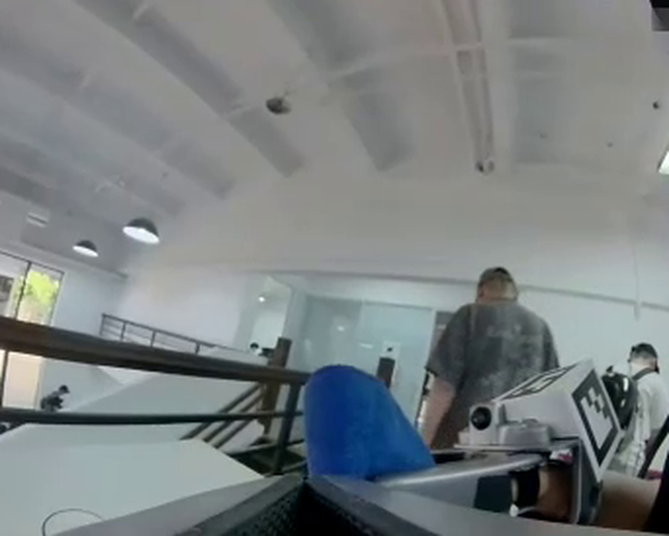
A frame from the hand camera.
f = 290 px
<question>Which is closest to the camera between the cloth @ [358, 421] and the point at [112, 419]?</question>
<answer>The cloth @ [358, 421]</answer>
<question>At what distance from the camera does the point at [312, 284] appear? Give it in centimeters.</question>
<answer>About 570.7cm</answer>
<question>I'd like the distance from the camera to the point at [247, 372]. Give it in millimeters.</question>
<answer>About 1200mm</answer>
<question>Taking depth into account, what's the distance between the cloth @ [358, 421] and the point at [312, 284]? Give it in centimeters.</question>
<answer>About 559.5cm</answer>
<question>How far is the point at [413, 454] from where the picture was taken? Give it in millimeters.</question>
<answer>About 140mm</answer>
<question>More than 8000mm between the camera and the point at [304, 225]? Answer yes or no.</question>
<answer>No</answer>
